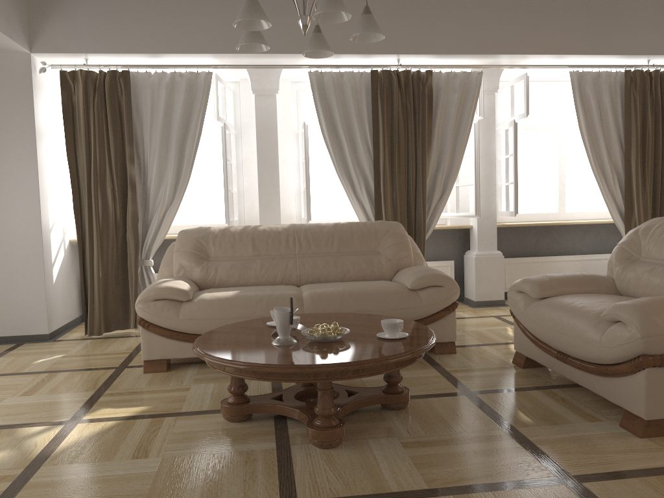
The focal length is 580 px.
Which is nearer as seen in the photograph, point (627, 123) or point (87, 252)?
point (87, 252)

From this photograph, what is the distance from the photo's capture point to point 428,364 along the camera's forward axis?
12.0 feet

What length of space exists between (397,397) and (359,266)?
62.3 inches

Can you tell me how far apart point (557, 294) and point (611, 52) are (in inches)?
117

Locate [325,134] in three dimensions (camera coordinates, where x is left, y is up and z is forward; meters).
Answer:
(0.05, 1.00, 5.04)

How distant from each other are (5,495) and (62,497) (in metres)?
0.22

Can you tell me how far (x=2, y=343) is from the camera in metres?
4.64

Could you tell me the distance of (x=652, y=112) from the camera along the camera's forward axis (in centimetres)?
537

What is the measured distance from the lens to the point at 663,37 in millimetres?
5192

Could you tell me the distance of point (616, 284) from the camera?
3.33 m

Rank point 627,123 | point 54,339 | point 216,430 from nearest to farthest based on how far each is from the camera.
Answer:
point 216,430 < point 54,339 < point 627,123

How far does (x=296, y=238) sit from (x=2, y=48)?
267 centimetres

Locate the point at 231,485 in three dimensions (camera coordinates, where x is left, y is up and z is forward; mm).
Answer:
(368, -863, 2099)

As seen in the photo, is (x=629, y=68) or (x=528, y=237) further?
(x=528, y=237)

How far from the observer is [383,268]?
4.29m

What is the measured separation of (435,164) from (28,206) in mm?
3447

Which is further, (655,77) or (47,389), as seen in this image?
(655,77)

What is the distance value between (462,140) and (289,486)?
152 inches

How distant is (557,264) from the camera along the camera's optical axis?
6.04 meters

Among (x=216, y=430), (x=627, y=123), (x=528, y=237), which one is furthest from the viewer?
(x=528, y=237)

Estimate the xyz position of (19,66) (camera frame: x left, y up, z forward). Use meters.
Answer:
(2.46, 1.44, 4.53)

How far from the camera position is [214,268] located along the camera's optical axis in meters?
4.15

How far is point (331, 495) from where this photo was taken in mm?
2004
